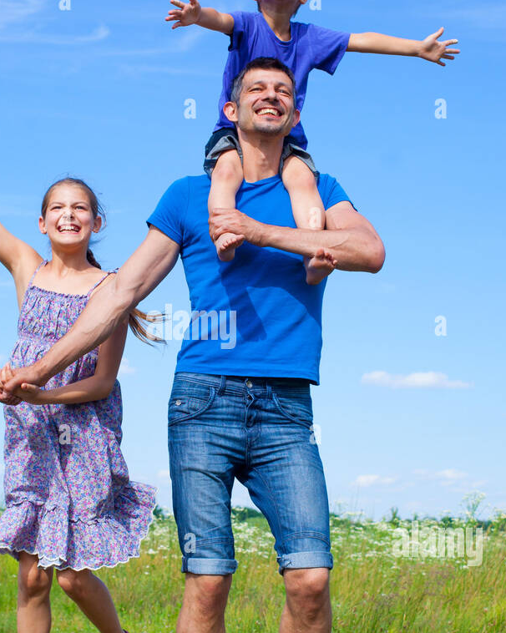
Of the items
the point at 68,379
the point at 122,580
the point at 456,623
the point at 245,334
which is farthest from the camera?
the point at 122,580

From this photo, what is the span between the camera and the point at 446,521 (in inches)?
411

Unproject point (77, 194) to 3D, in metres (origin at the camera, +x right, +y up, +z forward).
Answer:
(-0.85, 0.59, 4.82)

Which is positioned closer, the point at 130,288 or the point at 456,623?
the point at 130,288

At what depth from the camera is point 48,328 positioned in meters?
4.65

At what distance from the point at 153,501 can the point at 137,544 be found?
0.25m

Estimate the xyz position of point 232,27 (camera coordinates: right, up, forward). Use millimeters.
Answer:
(-108, 1466, 5145)

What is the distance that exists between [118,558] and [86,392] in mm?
768

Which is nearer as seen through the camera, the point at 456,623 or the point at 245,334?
the point at 245,334

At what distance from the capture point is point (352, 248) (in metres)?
3.86

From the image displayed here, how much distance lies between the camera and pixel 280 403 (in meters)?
3.84

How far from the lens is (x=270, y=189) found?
413 cm

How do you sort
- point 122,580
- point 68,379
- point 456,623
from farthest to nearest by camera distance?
point 122,580
point 456,623
point 68,379

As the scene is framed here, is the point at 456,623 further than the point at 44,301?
Yes

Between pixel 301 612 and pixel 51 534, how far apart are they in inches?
51.0

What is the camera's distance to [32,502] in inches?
176

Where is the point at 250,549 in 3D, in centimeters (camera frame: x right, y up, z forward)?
(-2, -214, 903)

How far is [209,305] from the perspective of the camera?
394 centimetres

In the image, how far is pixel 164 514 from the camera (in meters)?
12.2

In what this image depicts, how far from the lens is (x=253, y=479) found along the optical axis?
388cm

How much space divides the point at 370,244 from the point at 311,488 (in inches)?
38.3

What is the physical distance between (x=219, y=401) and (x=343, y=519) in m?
7.12

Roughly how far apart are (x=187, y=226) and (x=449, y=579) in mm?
4357
